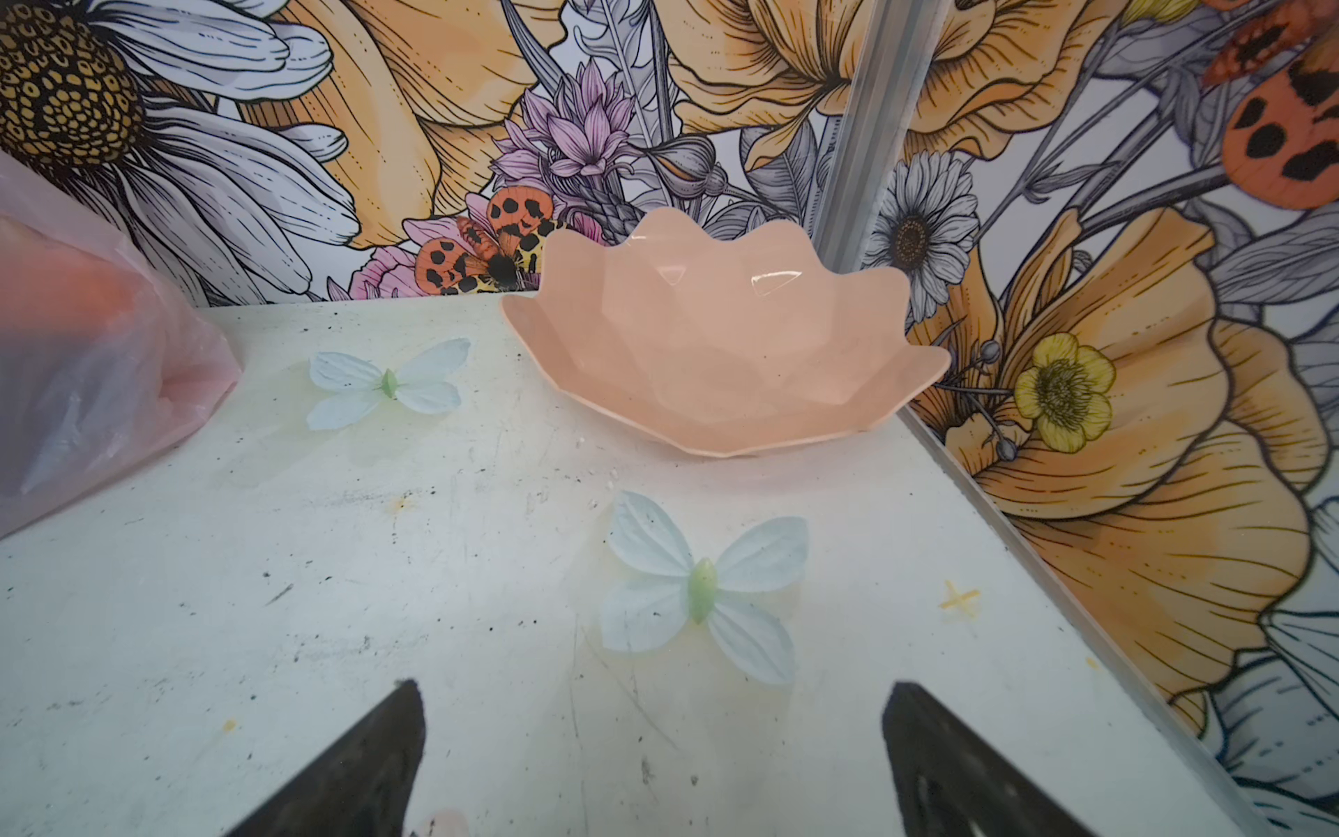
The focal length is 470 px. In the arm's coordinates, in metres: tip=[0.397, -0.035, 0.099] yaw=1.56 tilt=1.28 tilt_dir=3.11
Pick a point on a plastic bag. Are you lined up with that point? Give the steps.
Plastic bag: pixel (118, 370)
Spot straight below the gripper: (639, 820)
Error right in the picture ≈ -0.275 m
Error up in the picture ≈ 0.173 m
Picture right, in the arm's axes = (cos(yaw), sin(yaw)) = (cos(1.56), sin(1.56)) = (0.011, 1.000)
Picture up, in the arm's axes = (-sin(yaw), cos(yaw)) = (-1.000, 0.011)
Move = error right × picture right + error up × picture up = -0.275 × (0.011, 1.000) + 0.173 × (-1.000, 0.011) = (-0.176, -0.273) m
New position = tip + move = (0.397, -0.035) + (-0.176, -0.273) = (0.221, -0.308) m
Length of the move = √((-0.176)² + (-0.273)²) = 0.325 m
Lined up (within 0.02 m)? 0.325 ≥ 0.02, so no
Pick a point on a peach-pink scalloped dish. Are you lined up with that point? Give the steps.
Peach-pink scalloped dish: pixel (741, 350)
Spot straight below the gripper: (639, 820)
Error right in the picture ≈ 0.072 m
Error up in the picture ≈ 0.261 m
Picture right, in the arm's axes = (cos(yaw), sin(yaw)) = (cos(1.56), sin(1.56)) = (0.011, 1.000)
Picture up, in the arm's axes = (-sin(yaw), cos(yaw)) = (-1.000, 0.011)
Move = error right × picture right + error up × picture up = 0.072 × (0.011, 1.000) + 0.261 × (-1.000, 0.011) = (-0.260, 0.075) m
New position = tip + move = (0.397, -0.035) + (-0.260, 0.075) = (0.137, 0.040) m
Length of the move = √((-0.260)² + 0.075²) = 0.271 m
Lined up (within 0.02 m)? 0.271 ≥ 0.02, so no
